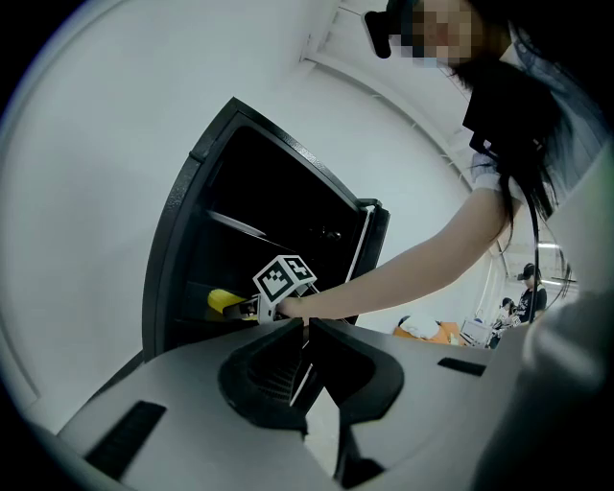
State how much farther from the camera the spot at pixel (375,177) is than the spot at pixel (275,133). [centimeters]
Roughly 88.5 cm

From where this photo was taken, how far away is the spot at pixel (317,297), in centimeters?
Roughly 22.5 cm

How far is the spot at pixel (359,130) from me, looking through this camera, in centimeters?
Roughly 104.7 cm

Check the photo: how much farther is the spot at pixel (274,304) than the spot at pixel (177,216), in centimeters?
Roughly 8.3 cm

